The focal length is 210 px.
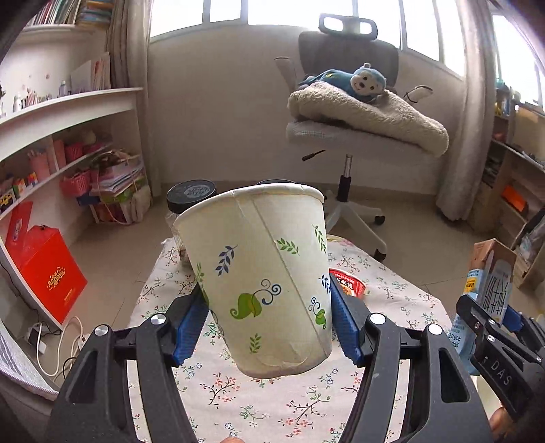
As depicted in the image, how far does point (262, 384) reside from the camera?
232 mm

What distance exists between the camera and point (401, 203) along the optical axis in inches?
50.18

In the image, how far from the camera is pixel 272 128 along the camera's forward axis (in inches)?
43.25

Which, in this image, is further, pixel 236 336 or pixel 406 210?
pixel 406 210

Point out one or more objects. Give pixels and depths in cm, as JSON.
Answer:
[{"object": "cup", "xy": [262, 279], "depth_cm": 7.7}]

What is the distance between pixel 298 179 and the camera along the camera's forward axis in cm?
127.9

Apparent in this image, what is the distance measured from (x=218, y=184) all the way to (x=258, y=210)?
4.199 feet

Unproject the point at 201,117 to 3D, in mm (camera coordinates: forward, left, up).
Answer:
(1043, 379, 617)

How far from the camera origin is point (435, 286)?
667 mm

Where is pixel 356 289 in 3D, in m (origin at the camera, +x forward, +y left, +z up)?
(0.330, -0.152, -0.110)

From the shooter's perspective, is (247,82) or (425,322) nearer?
(425,322)

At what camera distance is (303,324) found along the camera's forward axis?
0.077 meters

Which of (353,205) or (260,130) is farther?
(260,130)

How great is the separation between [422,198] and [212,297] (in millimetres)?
1680

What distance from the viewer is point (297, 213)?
8.4 cm

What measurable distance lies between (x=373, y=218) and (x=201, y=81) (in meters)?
1.231

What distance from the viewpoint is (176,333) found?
0.068 m

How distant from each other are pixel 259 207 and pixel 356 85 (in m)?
0.672
